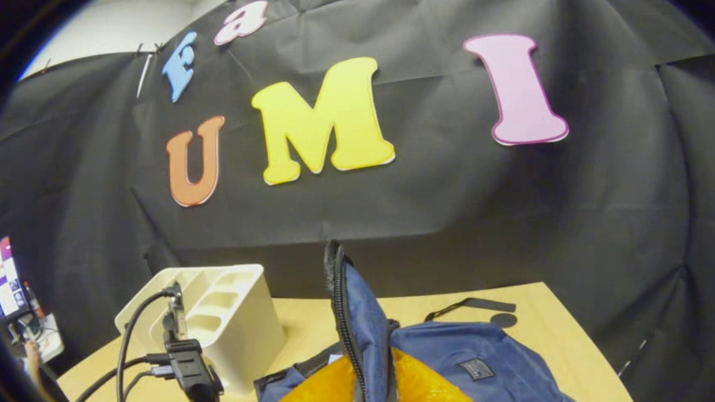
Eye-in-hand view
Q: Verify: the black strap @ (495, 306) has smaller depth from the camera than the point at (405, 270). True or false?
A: true
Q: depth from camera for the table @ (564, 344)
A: 32.1cm
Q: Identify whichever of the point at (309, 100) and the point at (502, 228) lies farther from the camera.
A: the point at (309, 100)
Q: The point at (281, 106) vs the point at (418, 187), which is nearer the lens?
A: the point at (418, 187)
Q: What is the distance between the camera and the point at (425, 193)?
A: 57.8cm
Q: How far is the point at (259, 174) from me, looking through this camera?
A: 72.3cm
